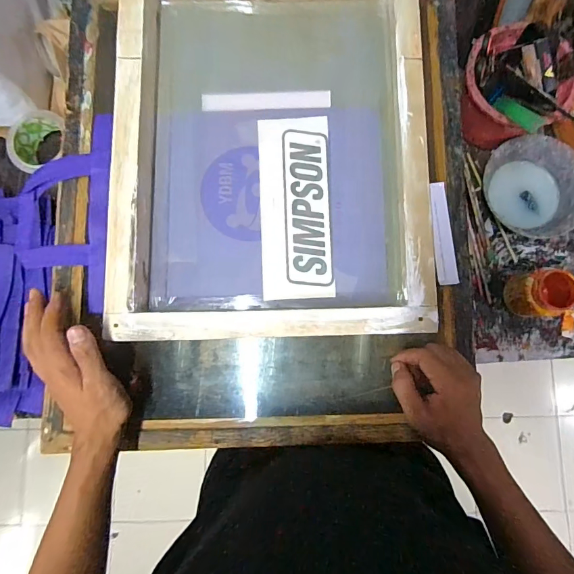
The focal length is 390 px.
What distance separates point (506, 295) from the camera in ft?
1.88

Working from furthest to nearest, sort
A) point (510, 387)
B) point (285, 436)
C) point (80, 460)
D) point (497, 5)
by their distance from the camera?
point (510, 387) → point (497, 5) → point (285, 436) → point (80, 460)

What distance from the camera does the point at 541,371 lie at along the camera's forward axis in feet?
4.14

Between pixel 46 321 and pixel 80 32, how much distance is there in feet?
1.23

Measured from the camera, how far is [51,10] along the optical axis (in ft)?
2.13

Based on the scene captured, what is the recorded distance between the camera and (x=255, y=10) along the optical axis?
0.51 m

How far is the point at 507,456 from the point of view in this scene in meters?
1.25

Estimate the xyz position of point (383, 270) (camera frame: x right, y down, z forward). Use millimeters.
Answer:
(118, -21, 457)

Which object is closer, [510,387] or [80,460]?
[80,460]

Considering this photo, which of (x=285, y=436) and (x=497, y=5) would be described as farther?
(x=497, y=5)

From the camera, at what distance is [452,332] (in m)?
0.45

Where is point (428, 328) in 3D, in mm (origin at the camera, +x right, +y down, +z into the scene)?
(157, 46, 413)

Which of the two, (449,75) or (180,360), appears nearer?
(449,75)

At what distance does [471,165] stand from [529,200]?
106 mm

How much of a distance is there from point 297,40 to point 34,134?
1.475 feet

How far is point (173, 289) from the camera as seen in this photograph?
47.6 cm

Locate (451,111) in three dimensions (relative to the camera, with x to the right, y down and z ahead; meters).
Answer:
(0.211, -0.224, 0.465)

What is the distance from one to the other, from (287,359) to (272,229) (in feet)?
0.51

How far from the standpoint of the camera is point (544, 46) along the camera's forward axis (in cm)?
43.3

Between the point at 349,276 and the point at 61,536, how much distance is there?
37.2cm

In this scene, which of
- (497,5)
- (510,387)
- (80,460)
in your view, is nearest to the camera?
(80,460)

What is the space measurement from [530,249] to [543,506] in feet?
3.55

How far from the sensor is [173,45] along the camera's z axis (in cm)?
50.1
